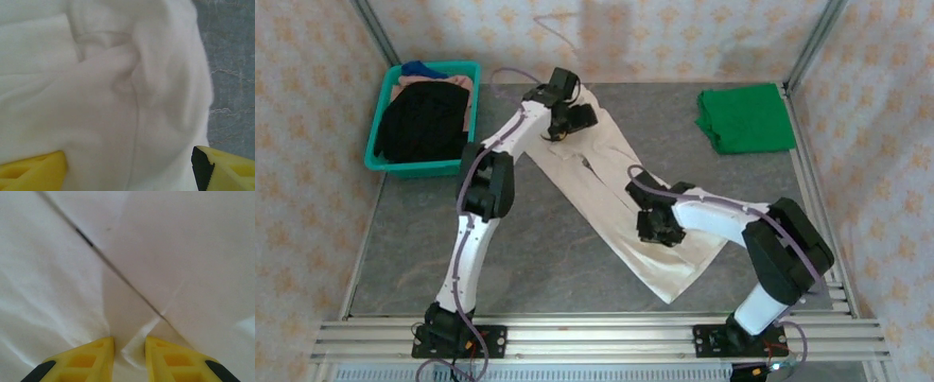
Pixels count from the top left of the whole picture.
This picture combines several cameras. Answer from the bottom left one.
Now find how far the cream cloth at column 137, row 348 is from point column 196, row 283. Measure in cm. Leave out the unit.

5.2

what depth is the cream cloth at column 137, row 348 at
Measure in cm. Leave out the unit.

9.6

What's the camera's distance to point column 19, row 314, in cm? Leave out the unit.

9.2

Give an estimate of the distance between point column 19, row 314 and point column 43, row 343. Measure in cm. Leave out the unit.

2.2

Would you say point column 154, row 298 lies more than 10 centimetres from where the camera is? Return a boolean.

False

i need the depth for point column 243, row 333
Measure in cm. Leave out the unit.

9.0

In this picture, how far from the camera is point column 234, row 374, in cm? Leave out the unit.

9.8

